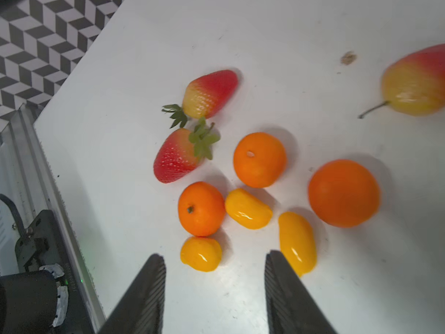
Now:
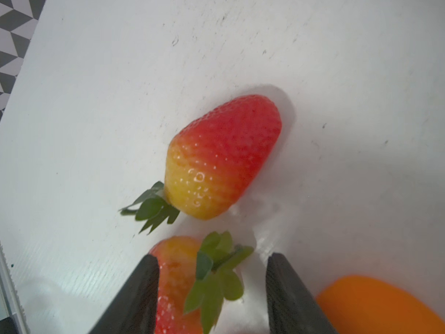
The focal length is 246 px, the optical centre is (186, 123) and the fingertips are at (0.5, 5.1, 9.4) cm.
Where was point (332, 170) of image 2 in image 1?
[253, 101]
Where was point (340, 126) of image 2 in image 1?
[259, 84]
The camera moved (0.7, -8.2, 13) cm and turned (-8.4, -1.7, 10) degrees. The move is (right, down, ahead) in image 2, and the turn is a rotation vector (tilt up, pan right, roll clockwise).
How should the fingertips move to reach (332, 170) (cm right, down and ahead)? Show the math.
Same point in image 1: (253, 101)
Lens distortion: small
Without the rotation = (253, 101) rotated by (8.4, 1.7, -10) degrees = (255, 51)
Shift in y = 51 - 170 = -119 px
Pixels from centre = 51 - 123 = -72 px
Depth = (focal length × move down - pixels from centre × move ahead) / shift = (246 × (-8.2) - (-72) × 13) / (-119) = (-2017.2 - (-936)) / (-119) = -1081.2 / (-119) = 9.1 cm
Right of the camera = (x - centre x) × depth / focal length = (332 - 186) × 9.1 / 246 = 5.4 cm
Down from the camera = (y - centre y) × depth / focal length = (170 - 123) × 9.1 / 246 = 1.7 cm
Offset = (right, down, depth) - fingertips = (5.4, 1.7, 9.1) - (0.5, 5.1, 9.4) = (4.9, -3.4, -0.3) cm
Between the fingers? no
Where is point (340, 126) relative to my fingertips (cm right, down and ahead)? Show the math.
Same point in image 1: (259, 84)
Lens distortion: small
Without the rotation = (259, 84) rotated by (8.4, 1.7, -10) degrees = (258, 32)
Shift in y = 32 - 126 = -94 px
Pixels from centre = 32 - 123 = -91 px
Depth = (focal length × move down - pixels from centre × move ahead) / shift = (246 × (-8.2) - (-91) × 13) / (-94) = (-2017.2 - (-1183)) / (-94) = -834.2 / (-94) = 8.9 cm
Right of the camera = (x - centre x) × depth / focal length = (340 - 186) × 8.9 / 246 = 5.6 cm
Down from the camera = (y - centre y) × depth / focal length = (126 - 123) × 8.9 / 246 = 0.1 cm
Offset = (right, down, depth) - fingertips = (5.6, 0.1, 8.9) - (0.5, 5.1, 9.4) = (5.1, -5.0, -0.5) cm
Between the fingers? no
